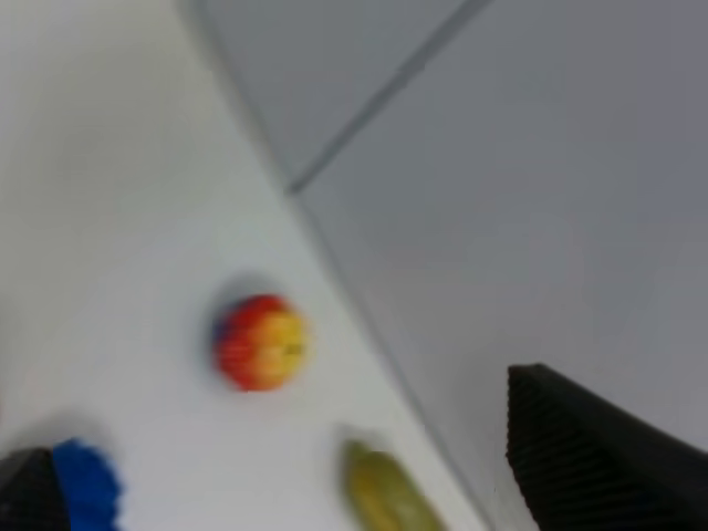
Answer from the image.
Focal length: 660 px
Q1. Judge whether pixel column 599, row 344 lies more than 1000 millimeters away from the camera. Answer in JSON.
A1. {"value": false}

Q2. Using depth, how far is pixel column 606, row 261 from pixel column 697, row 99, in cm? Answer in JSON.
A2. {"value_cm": 10.6}

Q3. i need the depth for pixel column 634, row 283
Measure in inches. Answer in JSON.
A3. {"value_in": 15.6}

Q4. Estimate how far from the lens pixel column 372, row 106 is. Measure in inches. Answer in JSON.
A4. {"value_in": 18.0}

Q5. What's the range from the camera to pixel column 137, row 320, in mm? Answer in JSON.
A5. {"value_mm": 417}

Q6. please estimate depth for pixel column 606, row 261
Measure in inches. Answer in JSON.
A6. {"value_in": 15.8}

